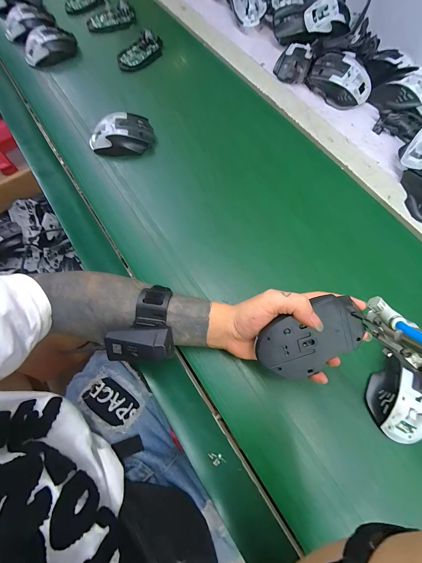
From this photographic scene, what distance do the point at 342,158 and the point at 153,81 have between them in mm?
479

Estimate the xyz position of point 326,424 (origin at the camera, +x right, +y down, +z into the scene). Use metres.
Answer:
(0.144, 0.178, 0.306)

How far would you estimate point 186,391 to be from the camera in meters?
0.315

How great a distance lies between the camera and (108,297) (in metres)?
0.283

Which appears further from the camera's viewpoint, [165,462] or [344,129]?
[344,129]

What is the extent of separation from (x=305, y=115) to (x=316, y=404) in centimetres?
51.9

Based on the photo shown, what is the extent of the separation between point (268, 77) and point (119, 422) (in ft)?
2.438

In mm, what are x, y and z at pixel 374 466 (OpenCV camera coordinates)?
(187, 211, 281)

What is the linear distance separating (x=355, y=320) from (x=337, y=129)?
408 millimetres

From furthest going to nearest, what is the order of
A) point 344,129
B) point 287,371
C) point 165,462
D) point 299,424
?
1. point 344,129
2. point 165,462
3. point 299,424
4. point 287,371

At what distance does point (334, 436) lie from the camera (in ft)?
0.981

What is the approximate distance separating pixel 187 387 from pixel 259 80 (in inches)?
24.52

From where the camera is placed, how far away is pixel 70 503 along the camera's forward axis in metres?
0.237

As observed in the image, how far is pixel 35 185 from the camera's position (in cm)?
60.8

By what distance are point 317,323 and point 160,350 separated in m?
0.154

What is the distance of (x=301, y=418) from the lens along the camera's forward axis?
310mm

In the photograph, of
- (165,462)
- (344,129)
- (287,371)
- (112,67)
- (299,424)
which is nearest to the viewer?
(287,371)

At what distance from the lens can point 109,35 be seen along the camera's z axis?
23.12 inches

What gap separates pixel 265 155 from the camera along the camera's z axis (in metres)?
0.631

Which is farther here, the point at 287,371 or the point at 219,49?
the point at 219,49

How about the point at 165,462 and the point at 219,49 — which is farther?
the point at 219,49

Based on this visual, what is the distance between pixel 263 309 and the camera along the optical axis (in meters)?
0.246

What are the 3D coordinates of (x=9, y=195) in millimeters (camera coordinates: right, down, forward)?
(-500, -213, 609)
